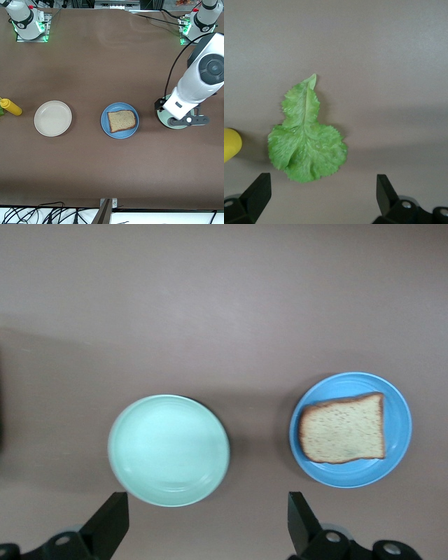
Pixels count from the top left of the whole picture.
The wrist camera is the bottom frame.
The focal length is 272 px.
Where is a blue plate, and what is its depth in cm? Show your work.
Pixel: (350, 474)
Endpoints: (289, 430), (412, 430)
Size in the image = 412 - 289 = 123 px
Real size ≈ 20.3 cm
Distance from the camera = focal length · real size / size in the image = 272 · 20.3 / 123 = 44.9 cm
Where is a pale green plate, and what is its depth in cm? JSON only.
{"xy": [167, 449], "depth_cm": 47.2}
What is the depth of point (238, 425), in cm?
46.8
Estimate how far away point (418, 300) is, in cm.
42.8
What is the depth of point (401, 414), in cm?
44.5
